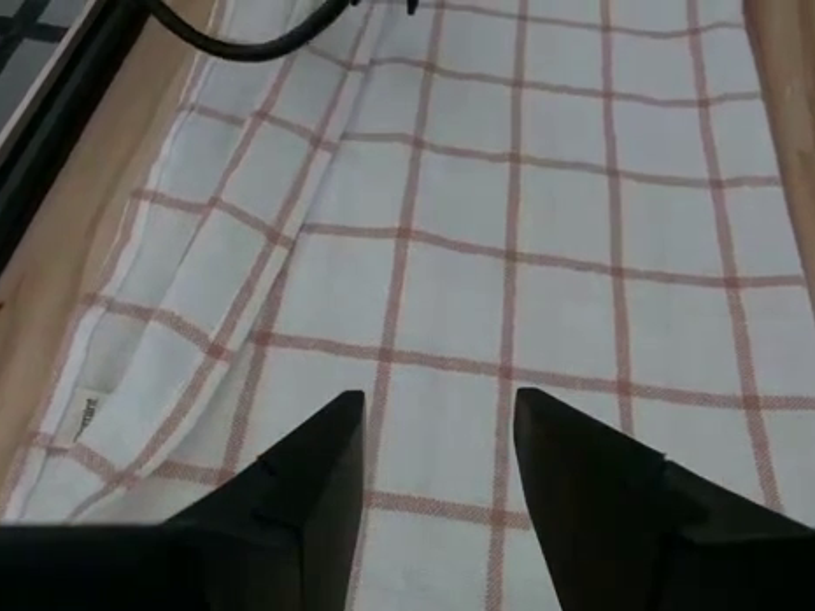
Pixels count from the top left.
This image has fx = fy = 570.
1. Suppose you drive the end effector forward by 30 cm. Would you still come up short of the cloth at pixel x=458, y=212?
no
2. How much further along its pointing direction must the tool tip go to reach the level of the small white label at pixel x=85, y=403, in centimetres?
Ignoring sideways offset, the small white label at pixel x=85, y=403 is ahead of the fingertips along the approach axis by 13.2 cm.
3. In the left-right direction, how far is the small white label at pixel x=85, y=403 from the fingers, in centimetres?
Relative to the jaws, the side-to-side position of the small white label at pixel x=85, y=403 is 15.2 cm to the left.
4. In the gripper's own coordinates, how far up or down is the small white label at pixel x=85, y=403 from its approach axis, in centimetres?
The up/down move of the end effector in its own frame that lines it up with the small white label at pixel x=85, y=403 is 6.8 cm down.
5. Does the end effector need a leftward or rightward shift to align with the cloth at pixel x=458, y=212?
In this image, the cloth at pixel x=458, y=212 sits on the gripper's right.
